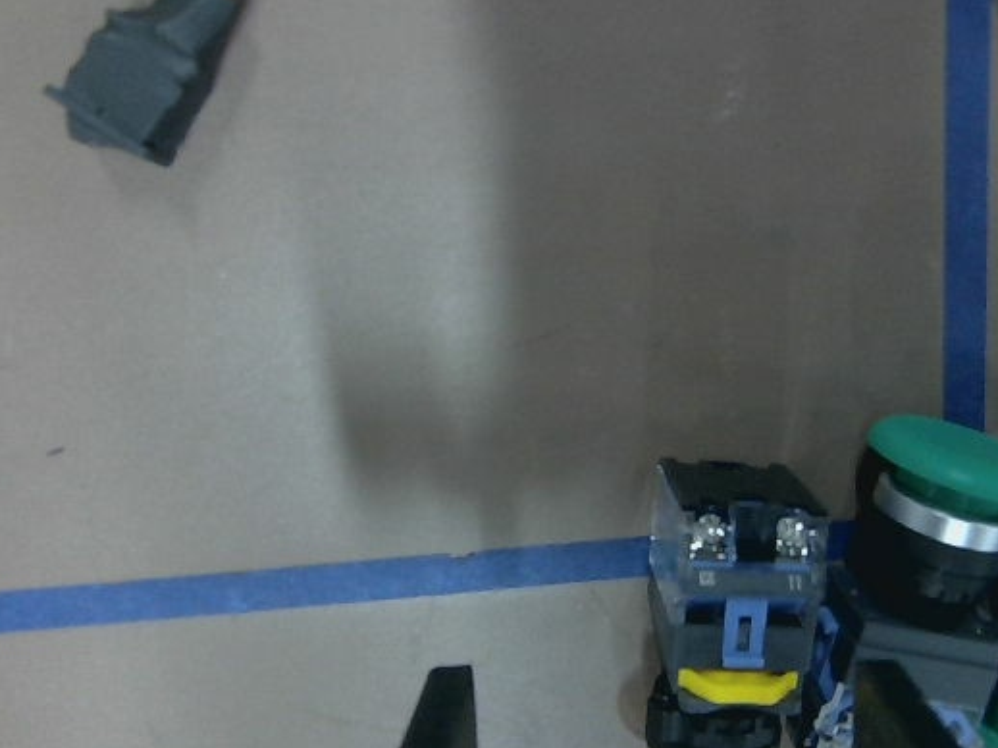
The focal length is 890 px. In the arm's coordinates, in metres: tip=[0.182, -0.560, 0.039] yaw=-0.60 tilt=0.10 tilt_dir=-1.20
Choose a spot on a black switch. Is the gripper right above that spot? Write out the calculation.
Black switch: pixel (155, 64)
Where the gripper would land: (627, 592)
Gap right in the picture: about -0.090 m
Gap up in the picture: about 0.117 m
Picture right, in the arm's axes = (cos(yaw), sin(yaw)) = (cos(-0.60), sin(-0.60)) = (0.825, -0.565)
Picture up, in the arm's axes = (-sin(yaw), cos(yaw)) = (0.565, 0.825)
Move = gap right * picture right + gap up * picture up = -0.090 * (0.825, -0.565) + 0.117 * (0.565, 0.825) = (-0.008, 0.147) m
Goal = tip + move = (0.182, -0.560) + (-0.008, 0.147) = (0.174, -0.413) m
Distance to move = sqrt((-0.008)^2 + 0.147^2) = 0.147 m
Lined up (within 0.02 m)? 0.147 >= 0.02, so no
